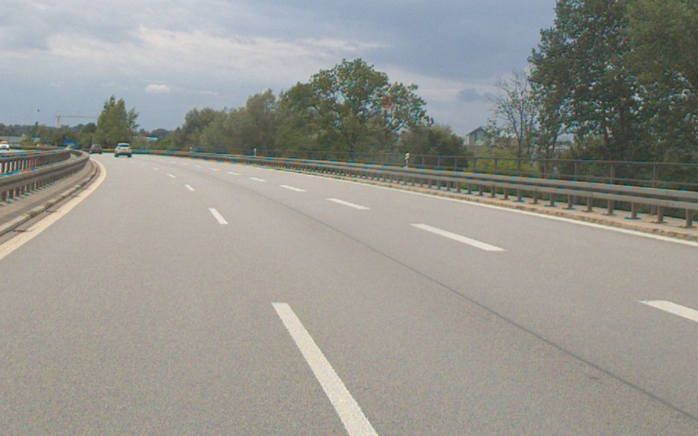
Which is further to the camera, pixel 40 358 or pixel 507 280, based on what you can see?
pixel 507 280

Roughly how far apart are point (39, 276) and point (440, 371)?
22.2ft

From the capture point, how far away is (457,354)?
30.5ft

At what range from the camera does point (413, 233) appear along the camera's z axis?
21.8m

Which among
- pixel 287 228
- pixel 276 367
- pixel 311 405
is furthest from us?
pixel 287 228

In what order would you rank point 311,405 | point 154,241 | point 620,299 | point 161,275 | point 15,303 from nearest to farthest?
point 311,405, point 15,303, point 620,299, point 161,275, point 154,241

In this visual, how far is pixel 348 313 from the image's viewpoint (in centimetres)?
1137

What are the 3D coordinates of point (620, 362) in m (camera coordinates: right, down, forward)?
(1.94, 0.99, 9.09)

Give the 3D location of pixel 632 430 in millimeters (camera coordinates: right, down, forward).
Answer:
(1544, 1104, 6952)

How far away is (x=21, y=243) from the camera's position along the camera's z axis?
18.3m

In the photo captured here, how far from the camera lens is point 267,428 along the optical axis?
22.2ft

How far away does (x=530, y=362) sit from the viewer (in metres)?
8.96

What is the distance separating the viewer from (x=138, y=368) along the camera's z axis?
839 cm

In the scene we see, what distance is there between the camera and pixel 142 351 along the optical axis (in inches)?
357

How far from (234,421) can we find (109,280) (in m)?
7.14

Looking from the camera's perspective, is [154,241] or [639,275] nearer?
[639,275]

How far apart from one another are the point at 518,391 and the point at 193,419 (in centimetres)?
218

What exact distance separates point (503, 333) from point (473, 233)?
37.4ft

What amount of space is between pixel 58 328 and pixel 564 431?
4.75m

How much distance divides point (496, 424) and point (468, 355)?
227 cm

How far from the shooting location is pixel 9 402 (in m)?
7.20

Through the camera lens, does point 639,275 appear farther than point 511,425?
Yes

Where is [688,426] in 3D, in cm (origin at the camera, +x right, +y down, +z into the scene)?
(188, 110, 705)
